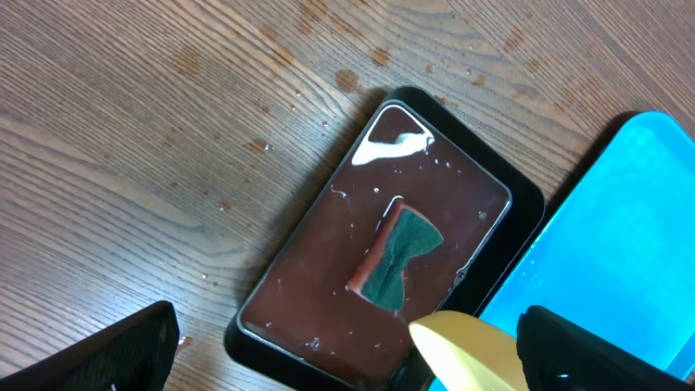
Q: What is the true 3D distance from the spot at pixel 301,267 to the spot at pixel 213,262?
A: about 3.1 inches
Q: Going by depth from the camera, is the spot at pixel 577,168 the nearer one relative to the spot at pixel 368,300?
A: nope
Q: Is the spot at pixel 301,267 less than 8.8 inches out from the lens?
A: nope
